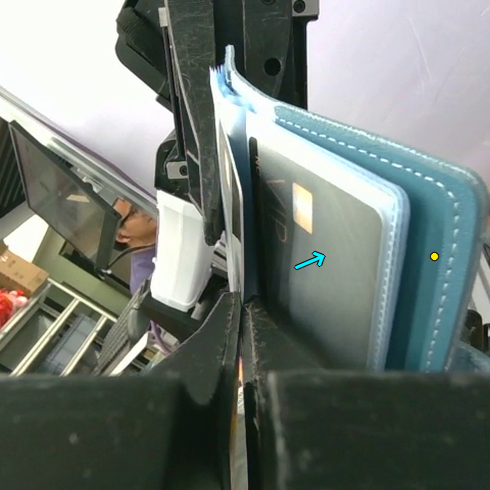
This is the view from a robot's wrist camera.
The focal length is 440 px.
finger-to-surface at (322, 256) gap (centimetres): 5.7
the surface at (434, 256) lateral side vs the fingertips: right
